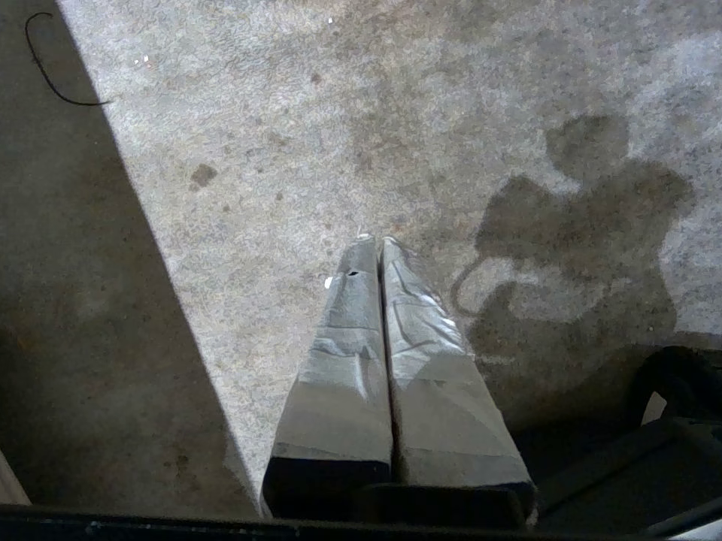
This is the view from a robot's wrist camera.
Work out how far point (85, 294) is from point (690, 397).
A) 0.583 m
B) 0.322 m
A) 0.583 m
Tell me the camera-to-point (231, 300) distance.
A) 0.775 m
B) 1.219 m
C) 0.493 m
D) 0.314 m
C) 0.493 m
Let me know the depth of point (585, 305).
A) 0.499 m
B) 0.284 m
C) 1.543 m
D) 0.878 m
A) 0.499 m
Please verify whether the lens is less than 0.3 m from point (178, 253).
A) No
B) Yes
A) No
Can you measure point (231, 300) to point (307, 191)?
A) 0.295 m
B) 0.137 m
B) 0.137 m
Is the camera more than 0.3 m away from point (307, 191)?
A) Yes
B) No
A) Yes
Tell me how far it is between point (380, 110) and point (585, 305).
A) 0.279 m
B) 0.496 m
A) 0.279 m
